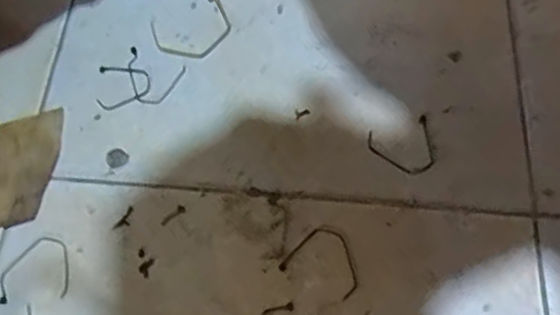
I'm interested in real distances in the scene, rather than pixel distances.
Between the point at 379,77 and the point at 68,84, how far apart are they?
0.880ft

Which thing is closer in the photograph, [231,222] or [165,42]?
[231,222]

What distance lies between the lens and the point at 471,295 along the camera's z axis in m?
0.478

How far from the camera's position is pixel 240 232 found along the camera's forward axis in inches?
19.45

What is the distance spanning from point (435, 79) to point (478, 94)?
0.118ft

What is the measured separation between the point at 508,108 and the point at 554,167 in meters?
0.058

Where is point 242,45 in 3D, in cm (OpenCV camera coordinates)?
(-3.3, -9.9, 56.6)

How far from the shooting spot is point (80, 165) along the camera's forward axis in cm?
51.8

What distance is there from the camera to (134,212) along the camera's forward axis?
0.500m

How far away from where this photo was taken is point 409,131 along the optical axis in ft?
1.744

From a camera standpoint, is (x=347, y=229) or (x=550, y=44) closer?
(x=347, y=229)

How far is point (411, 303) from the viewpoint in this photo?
47.3 centimetres

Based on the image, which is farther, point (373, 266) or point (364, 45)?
point (364, 45)

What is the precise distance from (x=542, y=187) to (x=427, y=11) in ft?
0.598

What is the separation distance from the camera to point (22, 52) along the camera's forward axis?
1.862ft

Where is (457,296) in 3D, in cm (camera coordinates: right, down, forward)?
(12.4, 9.6, 47.7)

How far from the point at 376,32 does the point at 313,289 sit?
23.3 cm

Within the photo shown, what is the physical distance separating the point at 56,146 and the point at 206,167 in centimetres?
12.5

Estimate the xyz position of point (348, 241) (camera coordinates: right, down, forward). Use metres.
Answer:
(0.050, 0.061, 0.491)

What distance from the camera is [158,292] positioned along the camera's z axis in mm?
473

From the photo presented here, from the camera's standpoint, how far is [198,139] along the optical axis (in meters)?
0.529
